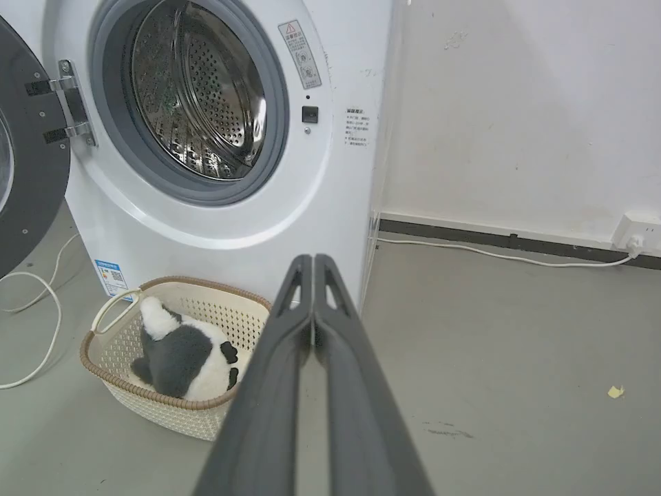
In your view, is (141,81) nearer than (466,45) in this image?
Yes

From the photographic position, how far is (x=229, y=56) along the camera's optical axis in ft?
2.51

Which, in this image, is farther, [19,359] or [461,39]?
[461,39]

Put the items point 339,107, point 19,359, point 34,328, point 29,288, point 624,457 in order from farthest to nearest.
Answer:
point 29,288 > point 34,328 > point 19,359 > point 624,457 > point 339,107

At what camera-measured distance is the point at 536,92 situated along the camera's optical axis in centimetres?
83.4

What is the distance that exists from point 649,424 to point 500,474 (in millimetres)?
315

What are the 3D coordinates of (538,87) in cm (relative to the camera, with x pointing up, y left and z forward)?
(38.4, -49.7, 82.8)

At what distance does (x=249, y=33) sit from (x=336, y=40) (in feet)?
0.39

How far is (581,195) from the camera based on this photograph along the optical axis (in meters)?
0.94

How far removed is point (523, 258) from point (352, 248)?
718mm

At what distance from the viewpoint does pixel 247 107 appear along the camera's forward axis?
84.6 cm

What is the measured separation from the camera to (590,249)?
3.296ft

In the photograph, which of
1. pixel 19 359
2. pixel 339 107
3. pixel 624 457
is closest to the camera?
pixel 339 107

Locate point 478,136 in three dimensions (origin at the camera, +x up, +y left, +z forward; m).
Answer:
(0.294, -0.390, 0.916)

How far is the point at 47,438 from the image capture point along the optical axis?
53.3 cm

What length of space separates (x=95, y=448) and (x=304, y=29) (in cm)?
71.0

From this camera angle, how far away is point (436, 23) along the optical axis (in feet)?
2.62

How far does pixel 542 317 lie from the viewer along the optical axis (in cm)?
83.8

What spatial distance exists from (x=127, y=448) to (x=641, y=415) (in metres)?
0.91

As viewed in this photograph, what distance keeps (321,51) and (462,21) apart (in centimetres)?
57.0

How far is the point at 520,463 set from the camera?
56.0 cm

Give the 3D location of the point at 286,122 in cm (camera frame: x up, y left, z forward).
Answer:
(18.0, 6.2, 47.8)

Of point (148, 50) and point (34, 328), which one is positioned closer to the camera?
point (148, 50)
